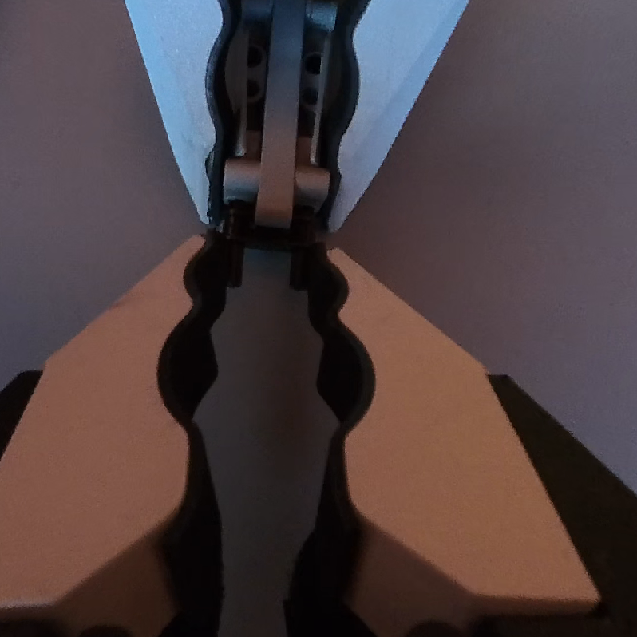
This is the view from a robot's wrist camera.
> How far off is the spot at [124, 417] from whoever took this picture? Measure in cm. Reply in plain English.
Measured from the camera, the spot at [124, 417] is 8.5 centimetres away.
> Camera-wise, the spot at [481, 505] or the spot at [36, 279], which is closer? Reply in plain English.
Of the spot at [481, 505] and the spot at [36, 279], the lower depth value goes to the spot at [481, 505].
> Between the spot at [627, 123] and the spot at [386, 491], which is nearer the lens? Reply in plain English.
Of the spot at [386, 491] and the spot at [627, 123], the lower depth value goes to the spot at [386, 491].
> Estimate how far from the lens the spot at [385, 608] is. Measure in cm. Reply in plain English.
Measured from the camera, the spot at [385, 608] is 7.4 centimetres away.
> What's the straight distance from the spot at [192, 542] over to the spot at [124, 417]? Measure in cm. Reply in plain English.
Taking depth into account, the spot at [192, 542] and the spot at [124, 417] are 2.0 centimetres apart.
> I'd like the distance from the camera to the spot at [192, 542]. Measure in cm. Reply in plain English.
The range from the camera to the spot at [192, 542] is 7.3 centimetres.
